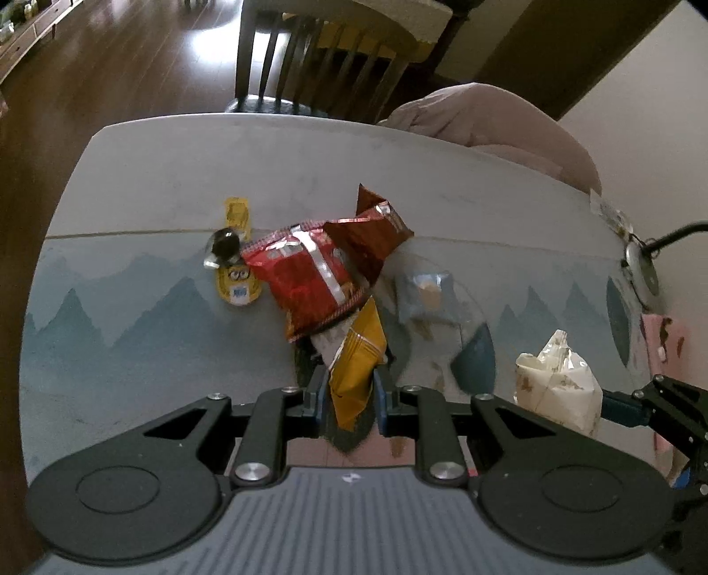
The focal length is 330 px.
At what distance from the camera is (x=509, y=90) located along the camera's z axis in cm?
179.7

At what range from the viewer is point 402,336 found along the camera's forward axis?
0.352 m

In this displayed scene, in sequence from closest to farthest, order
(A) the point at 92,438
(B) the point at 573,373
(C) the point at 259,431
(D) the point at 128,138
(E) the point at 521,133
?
(C) the point at 259,431, (B) the point at 573,373, (A) the point at 92,438, (D) the point at 128,138, (E) the point at 521,133

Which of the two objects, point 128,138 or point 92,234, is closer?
point 92,234

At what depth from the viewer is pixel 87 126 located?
1.038 meters

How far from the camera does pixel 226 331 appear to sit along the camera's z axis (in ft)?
0.981

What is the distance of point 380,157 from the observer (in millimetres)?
425

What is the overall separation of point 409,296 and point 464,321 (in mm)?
79

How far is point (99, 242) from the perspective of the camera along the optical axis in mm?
279

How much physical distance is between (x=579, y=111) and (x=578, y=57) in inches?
51.01

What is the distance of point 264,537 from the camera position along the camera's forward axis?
0.143 ft

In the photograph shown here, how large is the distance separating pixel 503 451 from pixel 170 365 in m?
0.292

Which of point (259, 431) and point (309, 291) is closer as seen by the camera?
point (259, 431)

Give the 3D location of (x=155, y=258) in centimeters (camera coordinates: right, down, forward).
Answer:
(-19.8, -3.9, 29.6)

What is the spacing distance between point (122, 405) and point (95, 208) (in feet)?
0.722

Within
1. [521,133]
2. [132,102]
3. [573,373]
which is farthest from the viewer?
[132,102]

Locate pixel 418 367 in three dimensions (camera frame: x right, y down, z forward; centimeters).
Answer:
(7.4, 7.6, 34.7)

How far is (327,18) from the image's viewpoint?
23.10 inches

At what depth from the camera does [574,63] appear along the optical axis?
1435 millimetres

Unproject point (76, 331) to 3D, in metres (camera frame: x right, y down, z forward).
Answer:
(-0.272, 0.034, 0.247)

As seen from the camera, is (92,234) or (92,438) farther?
(92,234)

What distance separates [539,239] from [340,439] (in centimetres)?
43.9

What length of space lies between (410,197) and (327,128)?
0.149 meters
